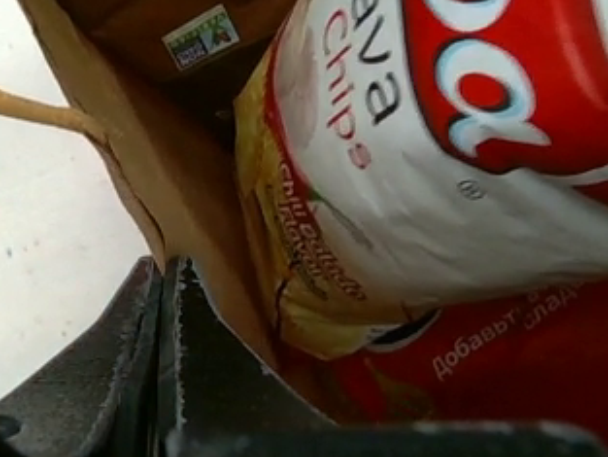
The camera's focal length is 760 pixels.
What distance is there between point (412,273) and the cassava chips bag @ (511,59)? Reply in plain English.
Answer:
About 2.6 inches, straight-line.
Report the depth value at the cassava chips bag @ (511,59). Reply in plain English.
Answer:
Looks like 4.9 inches.
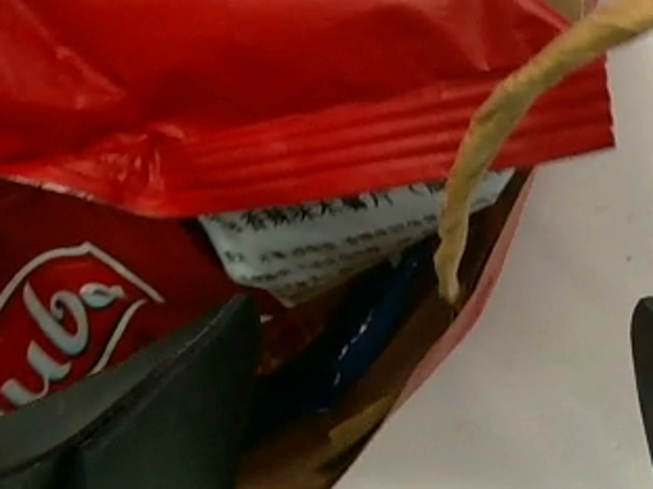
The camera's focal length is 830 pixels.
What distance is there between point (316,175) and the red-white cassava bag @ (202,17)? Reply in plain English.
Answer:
About 1.3 inches, straight-line.
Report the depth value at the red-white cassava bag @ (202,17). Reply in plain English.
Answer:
Looks like 5.6 inches.
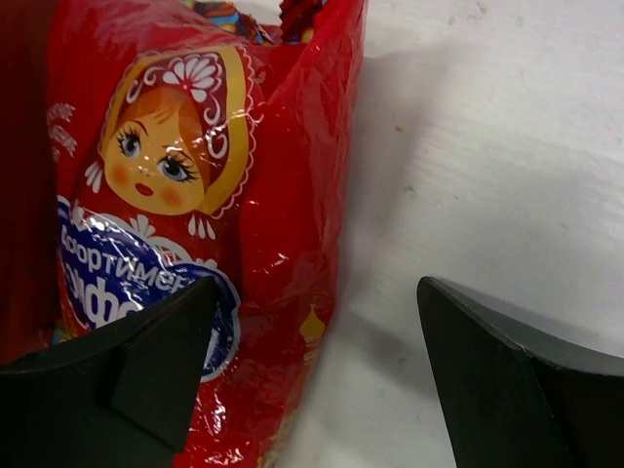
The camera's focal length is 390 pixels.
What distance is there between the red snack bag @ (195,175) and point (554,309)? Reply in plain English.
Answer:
About 4.9 inches, straight-line.
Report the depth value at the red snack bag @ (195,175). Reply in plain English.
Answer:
Looks like 4.8 inches.
